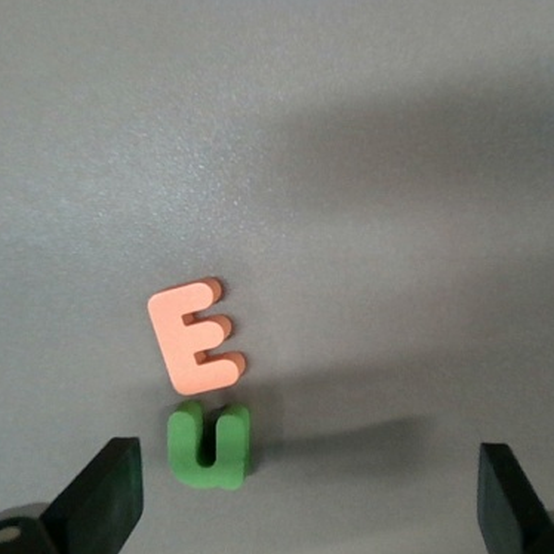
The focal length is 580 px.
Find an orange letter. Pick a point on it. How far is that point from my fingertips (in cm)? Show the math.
Where the fingertips would meet: pixel (310, 470), depth ≈ 16.4 cm
Orange letter: pixel (185, 336), depth ≈ 16.4 cm
Ahead = object depth - fingertip depth = 16.4 - 16.4 = 0.0 cm
Right of the fingertips ≈ -3.6 cm
Down from the fingertips ≈ -3.9 cm
Distance = √(ahead² + right² + down²) = √(0.0² + (-3.6)² + (-3.9)²) = 5.3 cm
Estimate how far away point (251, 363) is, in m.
0.171
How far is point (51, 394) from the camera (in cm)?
17.6
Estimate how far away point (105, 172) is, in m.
0.165
